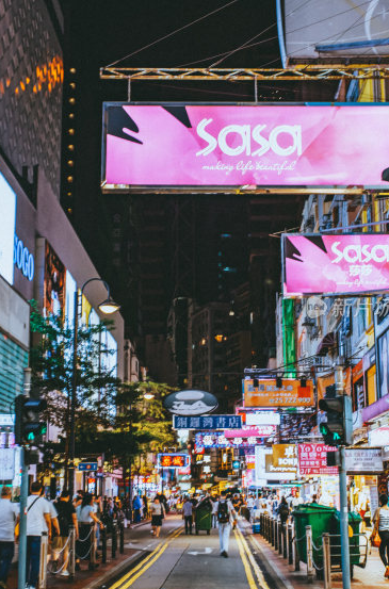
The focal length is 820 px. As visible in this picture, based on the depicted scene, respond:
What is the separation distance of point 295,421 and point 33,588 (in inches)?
1530

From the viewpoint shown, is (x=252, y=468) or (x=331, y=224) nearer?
(x=331, y=224)

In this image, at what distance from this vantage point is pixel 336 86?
5236 centimetres

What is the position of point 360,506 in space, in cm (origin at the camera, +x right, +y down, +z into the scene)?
(737, 940, 3614)

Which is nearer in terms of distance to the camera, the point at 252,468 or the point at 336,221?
the point at 336,221

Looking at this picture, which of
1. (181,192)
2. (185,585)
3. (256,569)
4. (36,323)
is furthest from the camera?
(36,323)

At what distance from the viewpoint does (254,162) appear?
10.9 m

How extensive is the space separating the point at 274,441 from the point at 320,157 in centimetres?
5199

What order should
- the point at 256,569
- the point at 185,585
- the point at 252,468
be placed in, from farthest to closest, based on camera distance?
the point at 252,468 > the point at 256,569 > the point at 185,585

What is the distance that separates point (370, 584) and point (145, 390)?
20862mm

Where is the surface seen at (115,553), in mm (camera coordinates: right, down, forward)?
(-2334, 7664, 24099)

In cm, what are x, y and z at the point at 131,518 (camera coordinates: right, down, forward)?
(-380, 1354, 4929)

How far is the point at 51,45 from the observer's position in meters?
53.6

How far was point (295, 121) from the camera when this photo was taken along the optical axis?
11.1 meters

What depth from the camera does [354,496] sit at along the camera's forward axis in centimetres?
3823

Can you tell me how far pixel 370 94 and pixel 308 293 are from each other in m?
20.1

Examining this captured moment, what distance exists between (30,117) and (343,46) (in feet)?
112

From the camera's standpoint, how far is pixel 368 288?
604 inches

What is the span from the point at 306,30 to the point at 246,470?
62.5 metres

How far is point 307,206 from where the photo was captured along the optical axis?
65.1 metres

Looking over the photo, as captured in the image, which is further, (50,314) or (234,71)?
(50,314)

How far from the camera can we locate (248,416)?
3936cm

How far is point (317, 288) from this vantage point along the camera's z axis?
50.8ft
